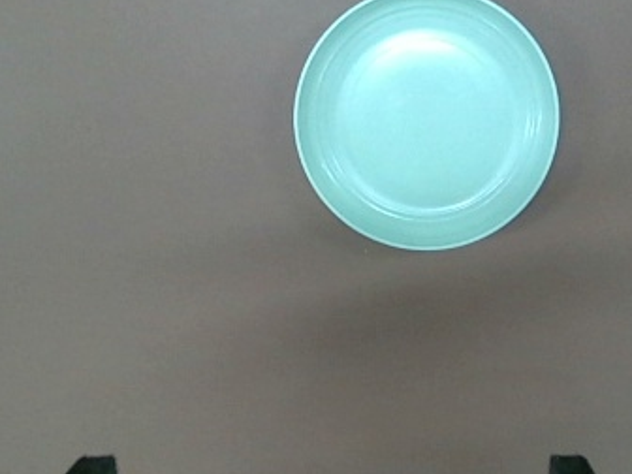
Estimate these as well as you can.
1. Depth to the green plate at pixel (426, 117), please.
approx. 55.0 centimetres
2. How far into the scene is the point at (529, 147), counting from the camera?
approx. 53.6 centimetres
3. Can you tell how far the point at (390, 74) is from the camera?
approx. 54.6 centimetres
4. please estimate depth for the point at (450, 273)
approx. 58.3 centimetres
